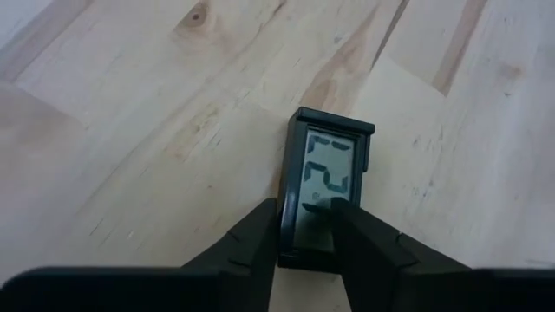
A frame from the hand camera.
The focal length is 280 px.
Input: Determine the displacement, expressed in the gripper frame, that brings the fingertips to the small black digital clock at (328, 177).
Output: 9 mm to the right, 10 mm up and 8 mm forward in the gripper frame.
